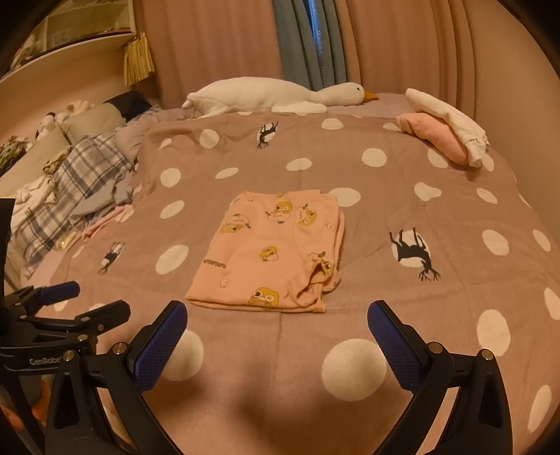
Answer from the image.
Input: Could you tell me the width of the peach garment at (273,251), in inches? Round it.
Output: around 7in
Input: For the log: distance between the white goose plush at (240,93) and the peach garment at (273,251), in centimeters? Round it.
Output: around 64cm
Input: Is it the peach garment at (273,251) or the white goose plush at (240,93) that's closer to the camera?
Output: the peach garment
